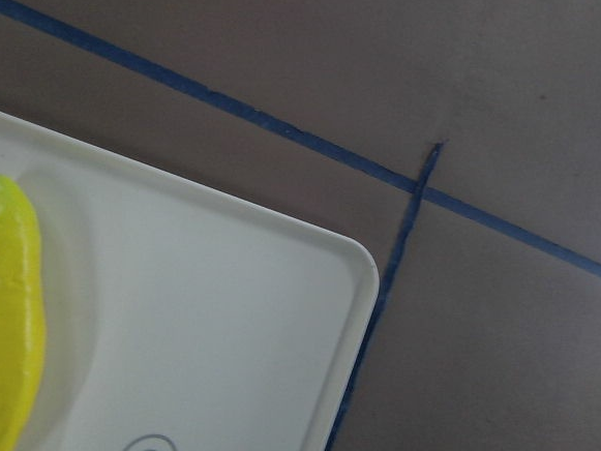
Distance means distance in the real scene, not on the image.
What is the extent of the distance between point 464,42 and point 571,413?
33.5 cm

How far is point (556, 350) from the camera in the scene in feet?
1.37

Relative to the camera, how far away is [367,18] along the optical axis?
0.35m

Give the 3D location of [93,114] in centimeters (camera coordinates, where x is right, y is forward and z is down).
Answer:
(-12.6, 29.3, -6.8)

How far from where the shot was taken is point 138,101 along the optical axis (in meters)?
0.30

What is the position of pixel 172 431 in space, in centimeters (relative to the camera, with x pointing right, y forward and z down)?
(-8.3, 31.2, 13.3)

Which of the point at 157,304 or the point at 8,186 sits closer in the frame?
the point at 8,186

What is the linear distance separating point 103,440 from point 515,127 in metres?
0.38

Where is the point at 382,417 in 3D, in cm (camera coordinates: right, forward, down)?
(6.2, 36.5, 14.5)

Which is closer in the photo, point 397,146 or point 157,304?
point 157,304

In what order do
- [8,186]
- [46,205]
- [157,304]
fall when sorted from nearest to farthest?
[8,186], [46,205], [157,304]

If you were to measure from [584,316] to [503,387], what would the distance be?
0.10m

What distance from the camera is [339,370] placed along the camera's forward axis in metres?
0.35

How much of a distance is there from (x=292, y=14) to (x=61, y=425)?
0.30m

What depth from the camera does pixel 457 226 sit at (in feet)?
1.25

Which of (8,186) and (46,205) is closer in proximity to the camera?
(8,186)

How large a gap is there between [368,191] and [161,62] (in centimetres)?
16.7

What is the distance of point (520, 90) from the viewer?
1.303 ft

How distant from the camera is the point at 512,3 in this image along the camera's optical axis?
39.2 cm

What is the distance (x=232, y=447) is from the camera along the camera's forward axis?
0.32 meters

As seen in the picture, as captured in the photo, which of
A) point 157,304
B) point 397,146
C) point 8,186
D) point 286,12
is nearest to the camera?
point 8,186

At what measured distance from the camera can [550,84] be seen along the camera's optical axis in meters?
0.41

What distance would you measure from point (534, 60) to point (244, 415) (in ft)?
1.19
